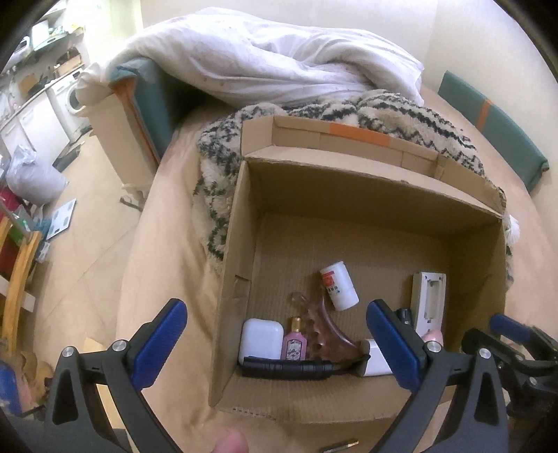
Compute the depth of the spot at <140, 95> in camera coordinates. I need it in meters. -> 0.274 m.
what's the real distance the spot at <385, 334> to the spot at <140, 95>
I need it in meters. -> 0.472 m.
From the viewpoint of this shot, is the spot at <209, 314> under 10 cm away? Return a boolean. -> False
